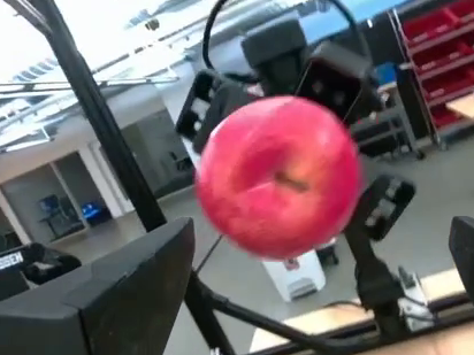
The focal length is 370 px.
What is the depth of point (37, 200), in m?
5.12
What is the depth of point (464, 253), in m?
0.10
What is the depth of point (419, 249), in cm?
258.4
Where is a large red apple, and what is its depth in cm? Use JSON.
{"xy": [280, 164], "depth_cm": 16.0}
